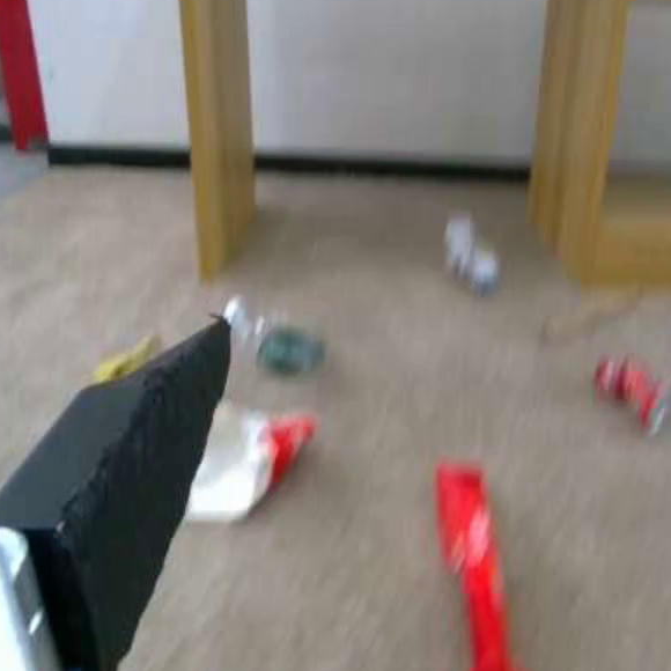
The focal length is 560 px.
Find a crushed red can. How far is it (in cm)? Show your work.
Pixel: (624, 382)
Endpoints: (599, 362), (665, 415)
Size in pixels = sqrt((665 - 599)**2 + (415 - 362)**2) = 85 px
True size ~ 10.5 cm
Distance = focal length * true size / size in pixels = 560 * 10.5 / 85 = 69.2 cm
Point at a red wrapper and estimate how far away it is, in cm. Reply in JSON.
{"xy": [470, 550], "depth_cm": 48.3}
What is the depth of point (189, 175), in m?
1.463
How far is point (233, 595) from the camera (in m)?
0.472
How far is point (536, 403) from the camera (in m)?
0.728
